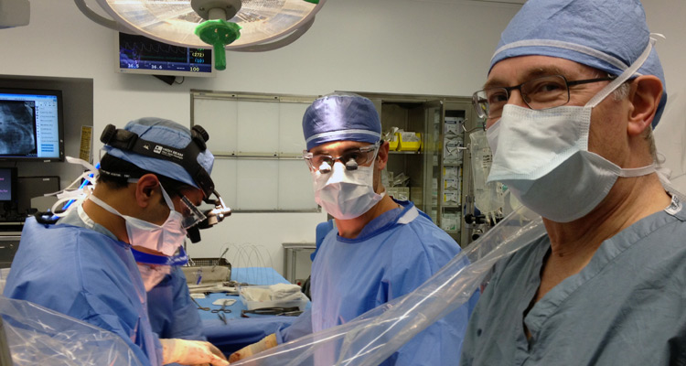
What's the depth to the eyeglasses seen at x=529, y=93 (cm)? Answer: The camera is 70.4 cm from the eyeglasses seen at x=529, y=93.
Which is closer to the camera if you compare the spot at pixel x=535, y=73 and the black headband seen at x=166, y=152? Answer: Going with the spot at pixel x=535, y=73.
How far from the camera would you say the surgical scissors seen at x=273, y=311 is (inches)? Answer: Roughly 62.3 in.
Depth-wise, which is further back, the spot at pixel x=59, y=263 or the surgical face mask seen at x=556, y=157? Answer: I think the spot at pixel x=59, y=263.
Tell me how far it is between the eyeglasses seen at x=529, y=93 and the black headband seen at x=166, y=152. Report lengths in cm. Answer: ~58.6 cm
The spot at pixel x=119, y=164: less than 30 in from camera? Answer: no
